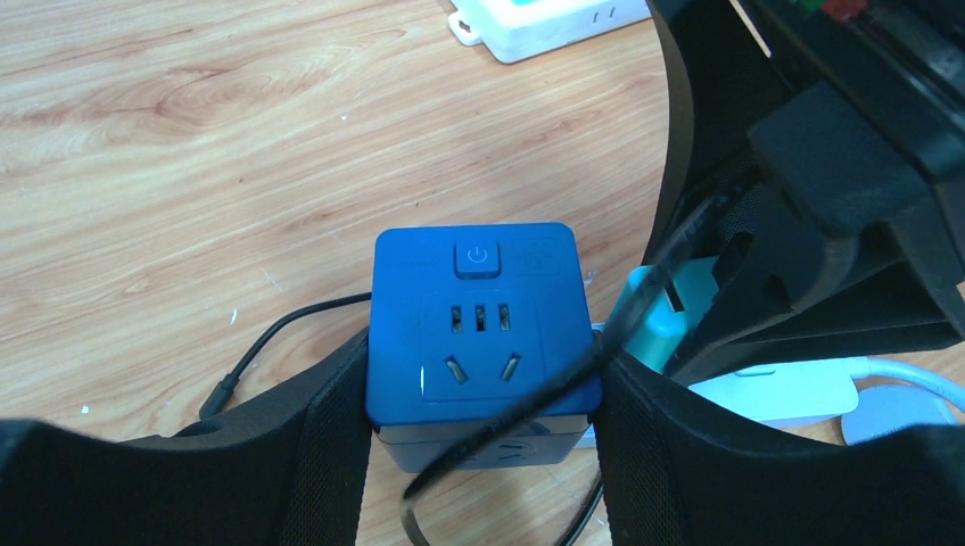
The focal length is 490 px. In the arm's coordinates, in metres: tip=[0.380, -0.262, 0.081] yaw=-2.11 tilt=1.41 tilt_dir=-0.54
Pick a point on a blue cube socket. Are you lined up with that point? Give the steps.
Blue cube socket: at (480, 315)
Going straight down, the gripper lands at: (488, 339)
Offset right in the picture ~ -0.003 m
Offset up in the picture ~ -0.002 m
Picture right, in the arm's axes = (cos(yaw), sin(yaw)) = (cos(-2.11), sin(-2.11)) = (-0.513, -0.858)
Picture up, in the arm's axes = (-sin(yaw), cos(yaw)) = (0.858, -0.513)
Move = offset right * picture right + offset up * picture up = -0.003 * (-0.513, -0.858) + (-0.002) * (0.858, -0.513) = (0.000, 0.004) m
Target = tip + move = (0.380, -0.262) + (0.000, 0.004) = (0.380, -0.258) m
Distance to move = sqrt(0.000**2 + 0.004**2) = 0.004 m
Lined up (within 0.02 m)? 0.004 < 0.02, so yes
